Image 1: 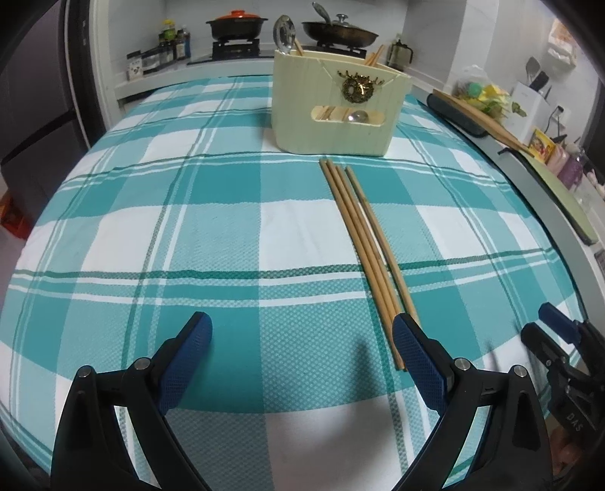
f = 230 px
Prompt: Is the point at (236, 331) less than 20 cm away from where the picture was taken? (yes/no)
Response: Yes.

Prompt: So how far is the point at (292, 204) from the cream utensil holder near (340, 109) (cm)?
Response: 14

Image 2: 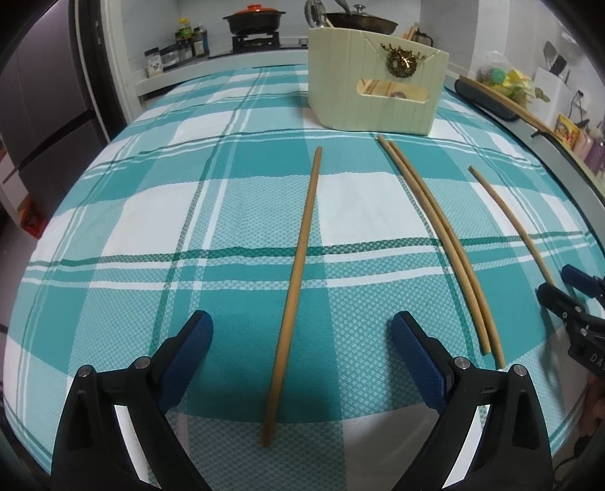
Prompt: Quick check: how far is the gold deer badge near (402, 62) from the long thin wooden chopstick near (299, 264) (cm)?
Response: 24

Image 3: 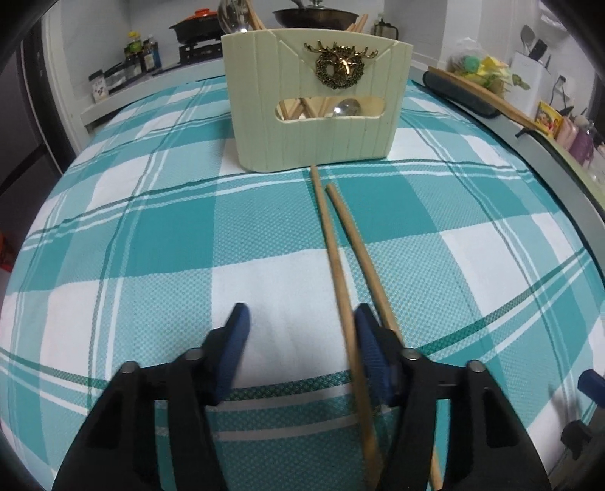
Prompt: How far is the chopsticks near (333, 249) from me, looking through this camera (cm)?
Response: 14

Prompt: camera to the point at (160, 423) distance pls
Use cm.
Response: 8

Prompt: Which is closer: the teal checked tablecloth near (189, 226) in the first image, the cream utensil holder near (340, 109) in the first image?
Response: teal checked tablecloth

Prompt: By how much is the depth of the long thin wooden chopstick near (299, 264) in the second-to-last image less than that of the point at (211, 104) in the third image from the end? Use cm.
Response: 25

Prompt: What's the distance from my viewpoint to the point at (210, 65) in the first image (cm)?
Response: 50

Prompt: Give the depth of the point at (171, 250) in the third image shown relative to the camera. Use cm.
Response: 15

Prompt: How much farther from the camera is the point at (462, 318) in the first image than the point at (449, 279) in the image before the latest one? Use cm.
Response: 3

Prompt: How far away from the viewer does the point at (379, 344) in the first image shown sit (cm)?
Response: 14

